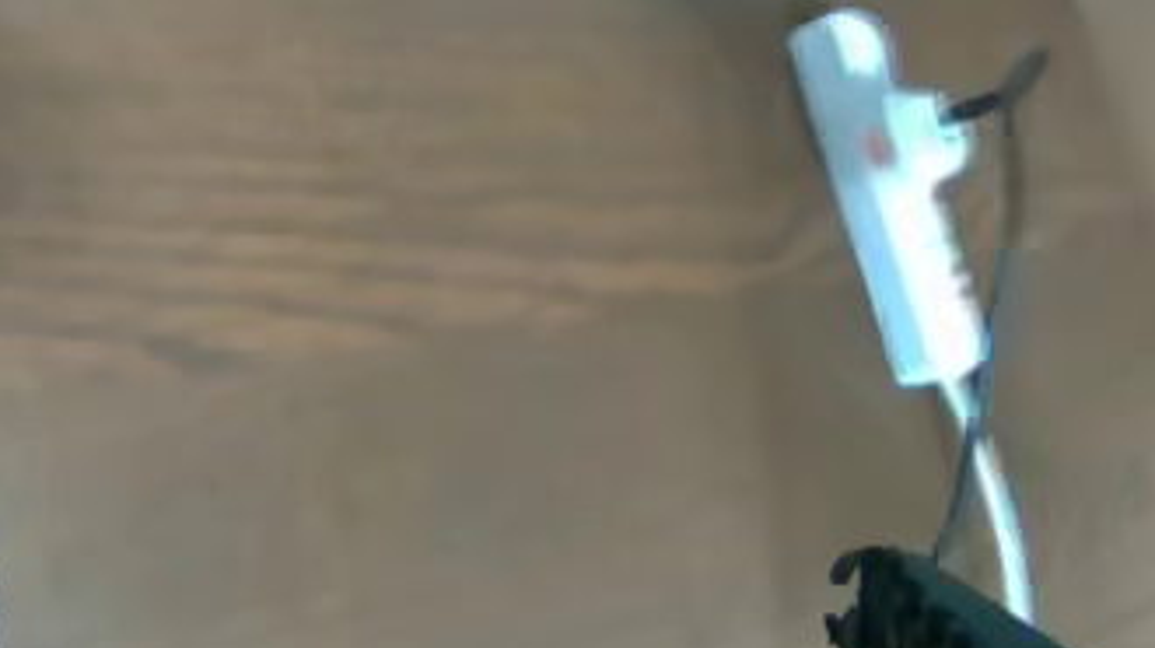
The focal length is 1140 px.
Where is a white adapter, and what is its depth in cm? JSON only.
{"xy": [897, 148], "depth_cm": 58.8}
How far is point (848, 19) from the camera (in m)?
0.635
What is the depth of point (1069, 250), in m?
0.785
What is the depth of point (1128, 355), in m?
0.791
